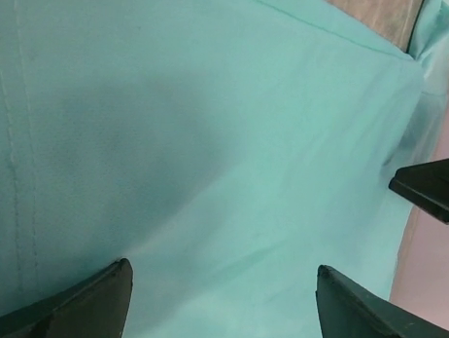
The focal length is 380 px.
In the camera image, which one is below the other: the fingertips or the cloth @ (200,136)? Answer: The fingertips.
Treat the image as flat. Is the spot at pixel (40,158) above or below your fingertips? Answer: Above.
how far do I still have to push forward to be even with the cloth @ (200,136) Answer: 53 mm.
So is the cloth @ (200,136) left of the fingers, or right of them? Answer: Left.
